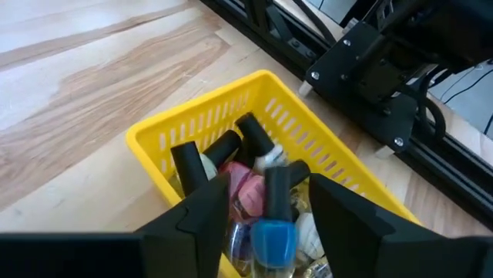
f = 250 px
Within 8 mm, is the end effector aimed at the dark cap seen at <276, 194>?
No
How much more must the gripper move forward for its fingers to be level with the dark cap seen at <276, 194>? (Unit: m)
0.017
